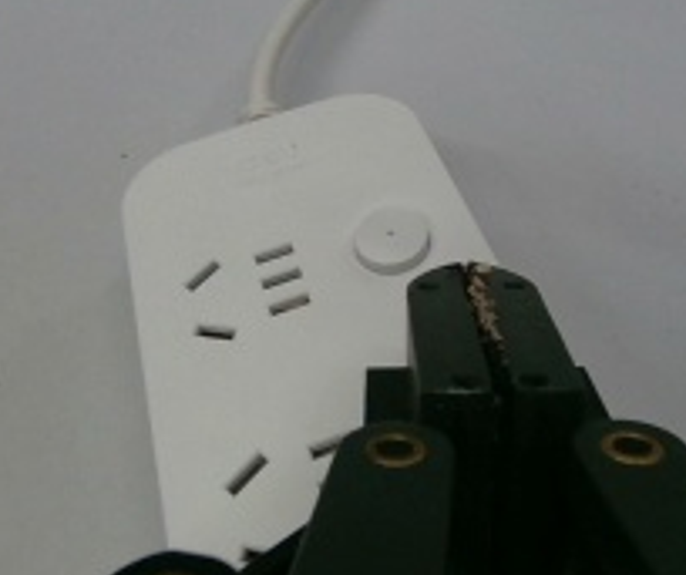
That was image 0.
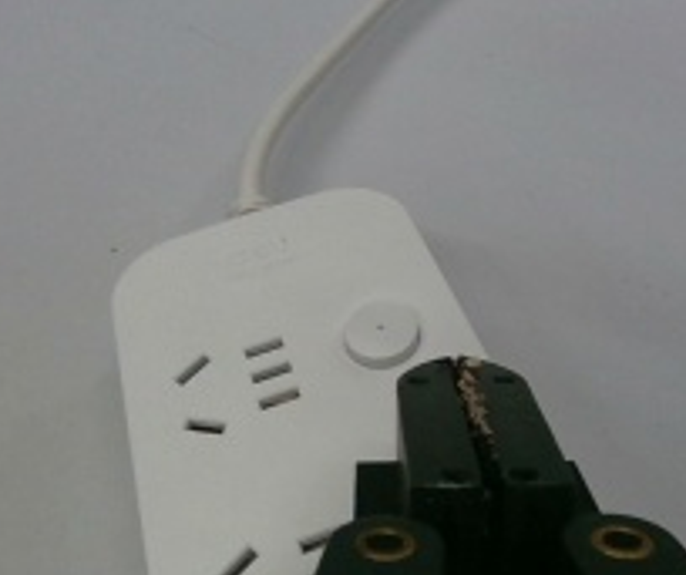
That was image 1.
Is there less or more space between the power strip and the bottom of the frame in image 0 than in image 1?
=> more
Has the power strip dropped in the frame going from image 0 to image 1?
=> yes
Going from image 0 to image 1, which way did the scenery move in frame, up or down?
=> down
